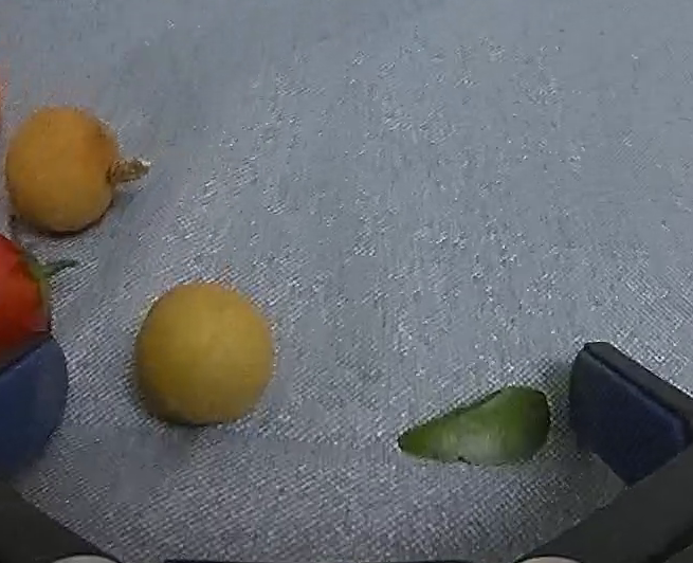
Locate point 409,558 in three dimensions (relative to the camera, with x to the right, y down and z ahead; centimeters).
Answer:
(1.1, 4.7, 12.8)

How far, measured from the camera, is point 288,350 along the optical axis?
15.7 centimetres

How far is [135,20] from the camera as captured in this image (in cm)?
23.4

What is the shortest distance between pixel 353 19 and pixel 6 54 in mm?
110

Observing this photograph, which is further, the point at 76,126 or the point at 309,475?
the point at 76,126

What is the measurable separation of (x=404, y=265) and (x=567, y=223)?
42 mm

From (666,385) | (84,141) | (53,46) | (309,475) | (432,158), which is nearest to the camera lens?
(666,385)

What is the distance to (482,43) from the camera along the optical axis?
0.231 m

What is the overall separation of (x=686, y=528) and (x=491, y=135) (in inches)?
5.81

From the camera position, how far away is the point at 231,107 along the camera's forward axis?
206mm

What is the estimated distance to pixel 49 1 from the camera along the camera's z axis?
0.242m

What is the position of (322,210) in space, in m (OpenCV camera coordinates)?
(-0.006, -0.016, 0.183)

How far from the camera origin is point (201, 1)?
243mm

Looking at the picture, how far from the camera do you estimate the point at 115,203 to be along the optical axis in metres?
0.181

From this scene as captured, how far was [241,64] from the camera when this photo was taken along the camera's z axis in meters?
0.219

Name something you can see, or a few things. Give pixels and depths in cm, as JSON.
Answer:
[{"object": "grey cloth", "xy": [540, 171], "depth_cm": 19.4}, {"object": "green leaf", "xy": [481, 428], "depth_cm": 14.6}]

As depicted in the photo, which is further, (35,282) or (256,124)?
(256,124)

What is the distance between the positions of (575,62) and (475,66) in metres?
0.032
